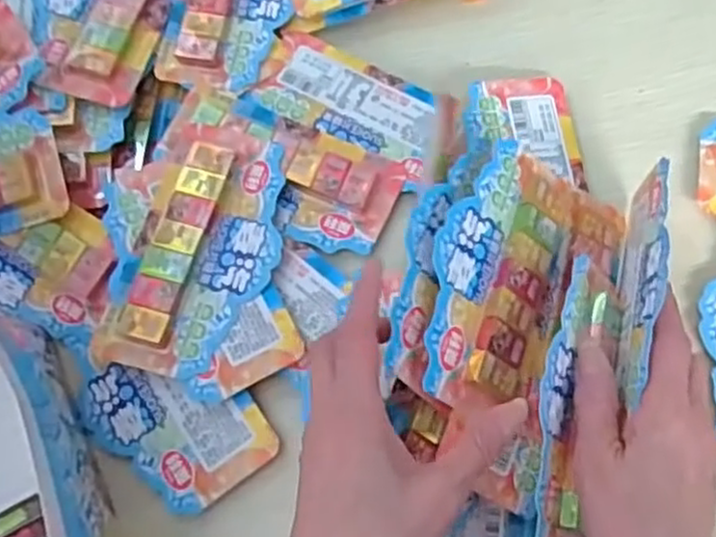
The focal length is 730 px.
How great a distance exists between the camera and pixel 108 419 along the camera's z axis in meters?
0.415

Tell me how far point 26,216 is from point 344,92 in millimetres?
196

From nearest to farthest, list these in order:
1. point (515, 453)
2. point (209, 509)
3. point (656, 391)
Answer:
point (656, 391) → point (515, 453) → point (209, 509)

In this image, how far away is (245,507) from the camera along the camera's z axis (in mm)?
394

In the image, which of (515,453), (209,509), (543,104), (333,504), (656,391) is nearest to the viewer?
(333,504)

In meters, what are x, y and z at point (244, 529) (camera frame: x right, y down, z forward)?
(-0.057, 0.135, 0.391)

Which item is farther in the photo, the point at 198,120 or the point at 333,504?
the point at 198,120

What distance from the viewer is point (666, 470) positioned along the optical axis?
0.302 meters

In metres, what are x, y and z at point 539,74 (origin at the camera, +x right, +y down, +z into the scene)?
(0.118, -0.125, 0.458)

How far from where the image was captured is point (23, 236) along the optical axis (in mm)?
433

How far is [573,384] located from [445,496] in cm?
9.8

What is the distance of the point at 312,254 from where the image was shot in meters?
0.431

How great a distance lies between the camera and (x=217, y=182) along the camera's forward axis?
0.429 m

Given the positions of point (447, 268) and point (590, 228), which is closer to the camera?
point (447, 268)

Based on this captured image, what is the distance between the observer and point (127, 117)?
46.0 centimetres

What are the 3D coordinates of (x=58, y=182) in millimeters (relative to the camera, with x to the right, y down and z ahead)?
(-165, -48, 431)

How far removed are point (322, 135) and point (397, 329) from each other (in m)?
0.166

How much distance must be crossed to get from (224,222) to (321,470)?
0.586ft

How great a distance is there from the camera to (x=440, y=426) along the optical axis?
0.349 meters

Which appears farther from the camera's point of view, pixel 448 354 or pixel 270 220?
pixel 270 220

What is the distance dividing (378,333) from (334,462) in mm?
64

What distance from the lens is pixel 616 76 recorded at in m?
0.453

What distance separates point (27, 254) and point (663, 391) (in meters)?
0.346
